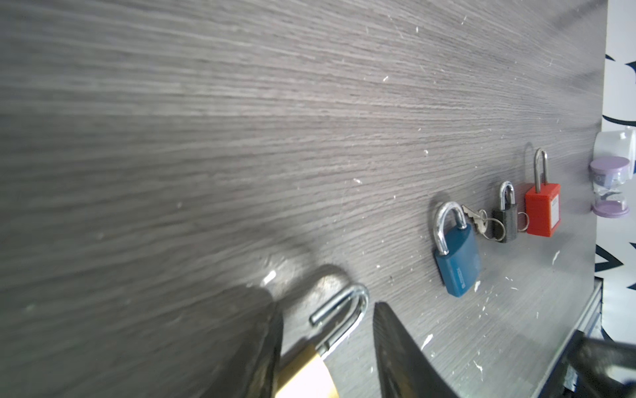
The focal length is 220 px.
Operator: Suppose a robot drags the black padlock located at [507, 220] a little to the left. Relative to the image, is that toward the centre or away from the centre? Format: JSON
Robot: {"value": "toward the centre"}
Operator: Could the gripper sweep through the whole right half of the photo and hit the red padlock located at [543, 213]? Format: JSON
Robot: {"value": "yes"}
